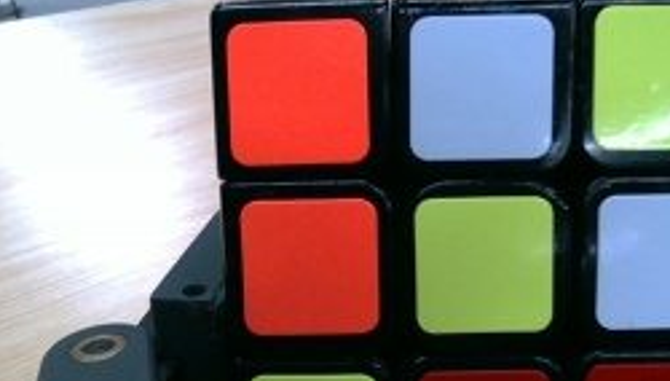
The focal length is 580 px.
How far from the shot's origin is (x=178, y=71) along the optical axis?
1.245 feet

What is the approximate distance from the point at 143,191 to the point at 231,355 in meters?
0.215

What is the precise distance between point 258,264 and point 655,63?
5.1 centimetres

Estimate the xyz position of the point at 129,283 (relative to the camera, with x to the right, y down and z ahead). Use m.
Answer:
(-0.077, 0.035, 0.227)

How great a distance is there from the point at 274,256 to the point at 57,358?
0.093 feet

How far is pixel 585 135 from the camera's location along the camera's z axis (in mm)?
64

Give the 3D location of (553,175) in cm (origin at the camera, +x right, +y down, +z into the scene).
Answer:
(2.5, -0.2, 6.5)

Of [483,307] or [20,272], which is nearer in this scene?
[483,307]

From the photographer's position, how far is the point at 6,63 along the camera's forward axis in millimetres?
380

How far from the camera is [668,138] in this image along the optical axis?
63mm

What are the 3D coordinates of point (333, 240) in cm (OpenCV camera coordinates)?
(0.0, 0.6, 6.9)

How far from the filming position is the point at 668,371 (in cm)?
6.4

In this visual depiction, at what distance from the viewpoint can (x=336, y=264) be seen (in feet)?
0.228

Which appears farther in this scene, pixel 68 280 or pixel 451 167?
pixel 68 280

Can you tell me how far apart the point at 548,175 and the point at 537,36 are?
0.016 metres

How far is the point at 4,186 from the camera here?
27.5 centimetres

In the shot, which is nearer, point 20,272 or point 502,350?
point 502,350

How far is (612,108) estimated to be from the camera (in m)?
0.064

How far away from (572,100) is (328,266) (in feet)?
0.112

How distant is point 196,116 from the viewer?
332 mm
